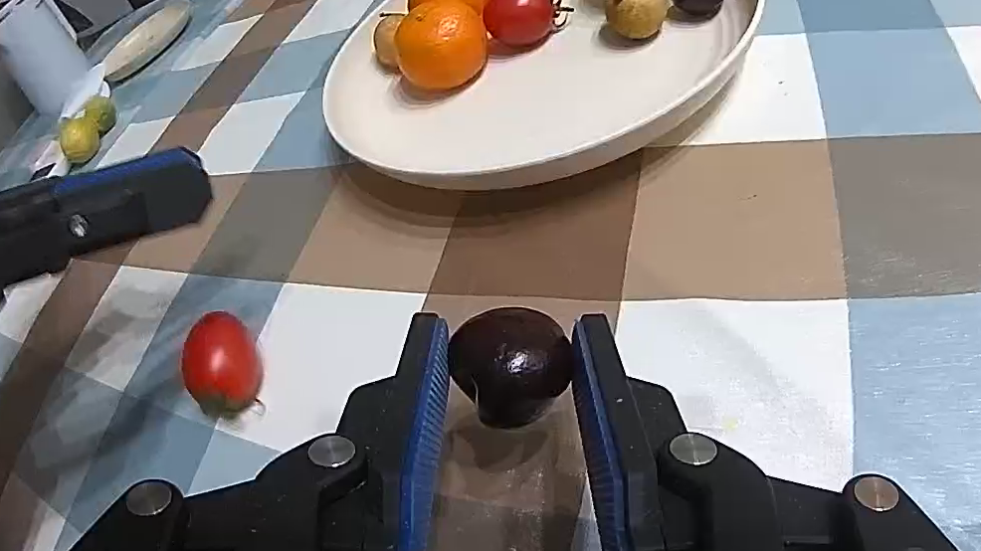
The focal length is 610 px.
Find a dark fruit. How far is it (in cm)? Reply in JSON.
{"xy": [509, 362], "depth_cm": 11.4}
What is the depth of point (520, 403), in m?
0.114
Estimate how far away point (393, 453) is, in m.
0.080
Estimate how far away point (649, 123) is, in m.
0.184
